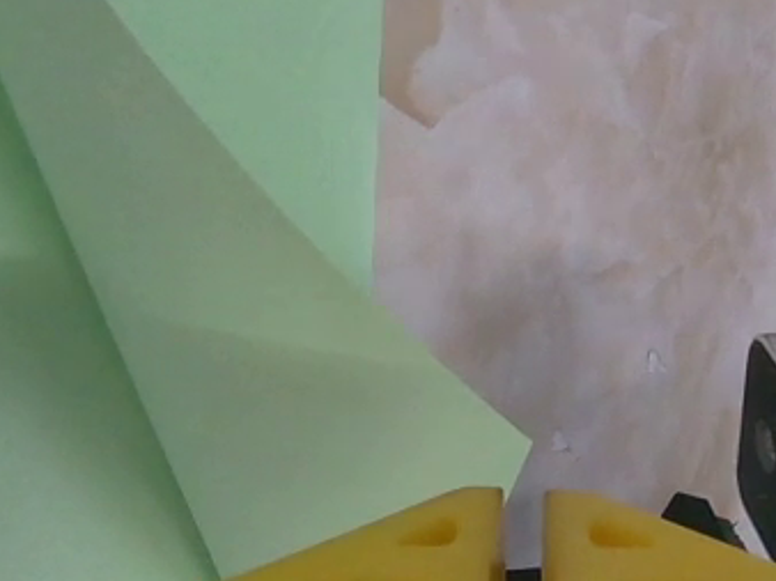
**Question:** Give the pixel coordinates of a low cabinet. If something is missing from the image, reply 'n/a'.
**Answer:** n/a

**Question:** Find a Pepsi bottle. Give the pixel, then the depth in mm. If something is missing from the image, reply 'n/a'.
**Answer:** n/a

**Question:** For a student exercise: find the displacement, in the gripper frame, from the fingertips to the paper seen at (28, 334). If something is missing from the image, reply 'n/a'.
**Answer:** left 63 mm, then up 7 mm, then forward 25 mm

